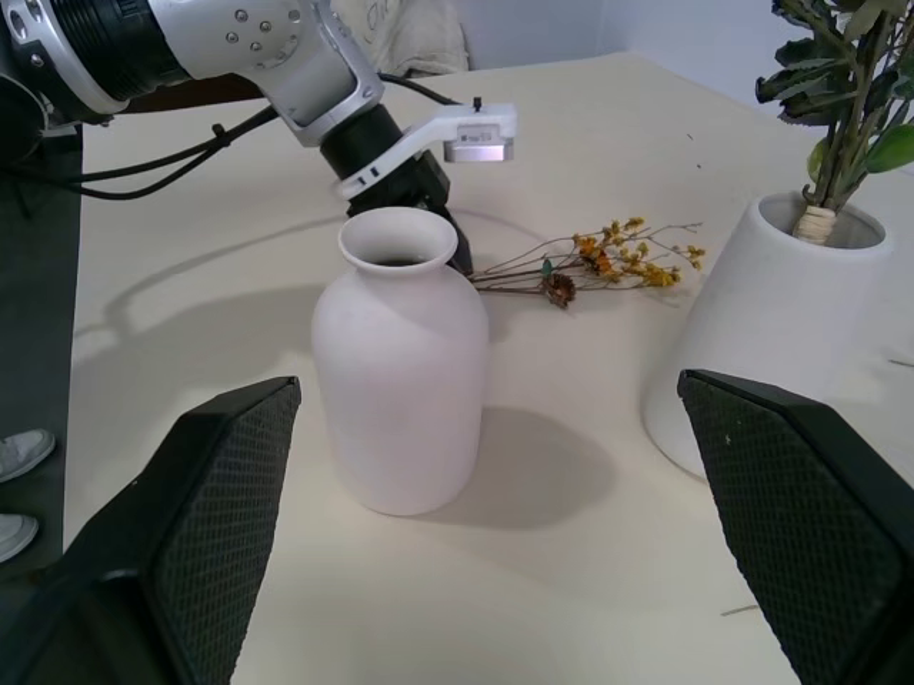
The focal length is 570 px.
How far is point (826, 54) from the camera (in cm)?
19.5
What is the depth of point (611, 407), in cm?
32.1
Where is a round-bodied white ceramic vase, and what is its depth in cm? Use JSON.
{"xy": [402, 324], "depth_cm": 20.1}
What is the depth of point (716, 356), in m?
0.250
